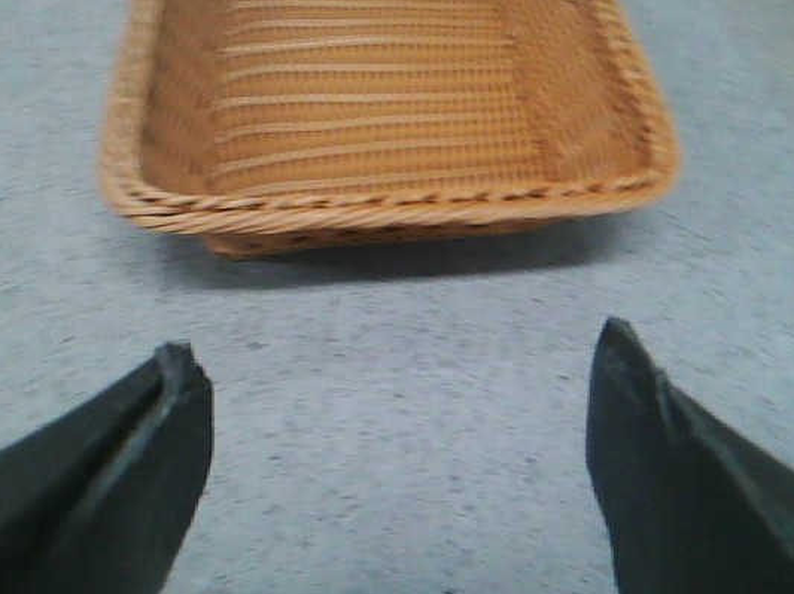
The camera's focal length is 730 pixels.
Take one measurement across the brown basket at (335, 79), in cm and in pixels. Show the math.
Actual size ≈ 23.9 cm
Edges: (112, 86), (654, 86)
Size in pixels = 654 − 112 = 542 px
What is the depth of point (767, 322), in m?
0.343
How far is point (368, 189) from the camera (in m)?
0.361
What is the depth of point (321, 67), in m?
0.409
